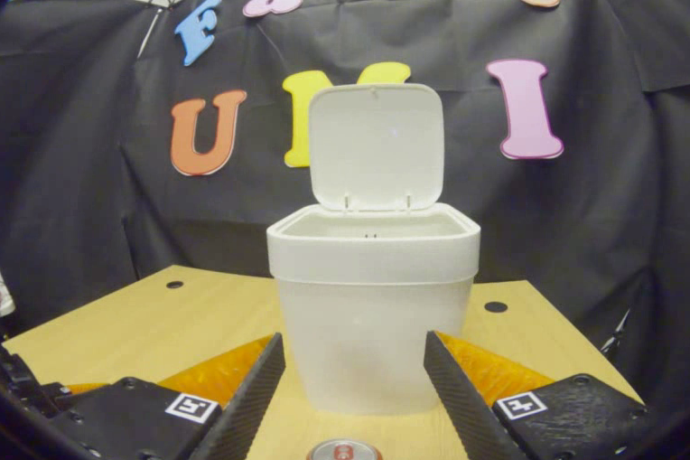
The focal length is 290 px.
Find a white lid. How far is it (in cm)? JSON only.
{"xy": [374, 122], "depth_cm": 39.2}
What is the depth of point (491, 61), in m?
0.596
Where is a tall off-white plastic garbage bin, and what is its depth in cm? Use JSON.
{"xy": [374, 253], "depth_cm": 23.3}
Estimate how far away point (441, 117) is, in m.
0.375
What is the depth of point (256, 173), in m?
0.787
